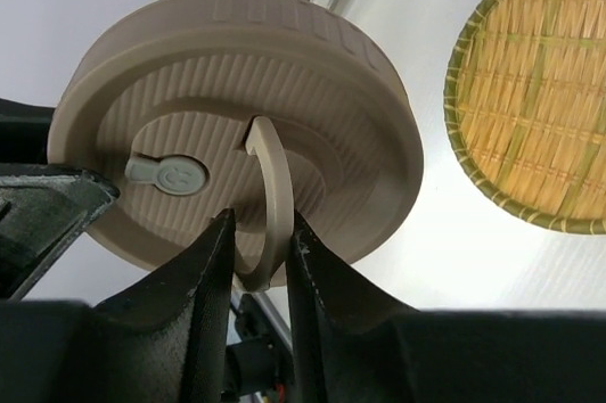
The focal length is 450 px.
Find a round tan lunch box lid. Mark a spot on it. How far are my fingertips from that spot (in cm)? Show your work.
Where the fingertips would meet: pixel (258, 214), depth ≈ 14.9 cm
Round tan lunch box lid: pixel (172, 84), depth ≈ 11.9 cm
Ahead = object depth − fingertip depth = 11.9 − 14.9 = -3.0 cm
Right of the fingertips ≈ -2.2 cm
Down from the fingertips ≈ -3.9 cm
Total distance = √(ahead² + right² + down²) = √((-3.0)² + (-2.2)² + (-3.9)²) = 5.4 cm
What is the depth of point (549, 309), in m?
0.295
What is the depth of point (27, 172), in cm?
12.9
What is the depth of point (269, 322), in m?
0.594
